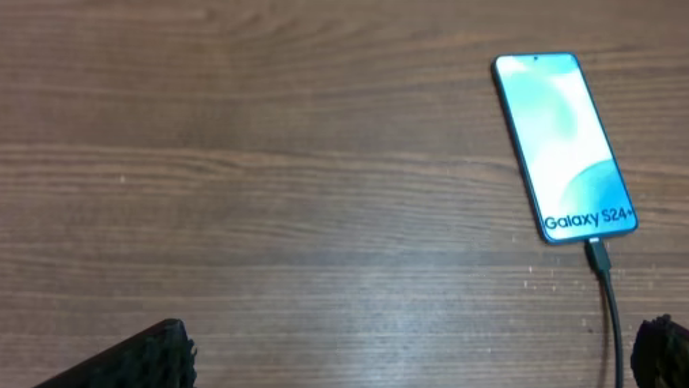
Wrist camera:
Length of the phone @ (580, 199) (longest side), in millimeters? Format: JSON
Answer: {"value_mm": 153}
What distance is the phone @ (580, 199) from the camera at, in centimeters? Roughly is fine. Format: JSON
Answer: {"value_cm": 32}
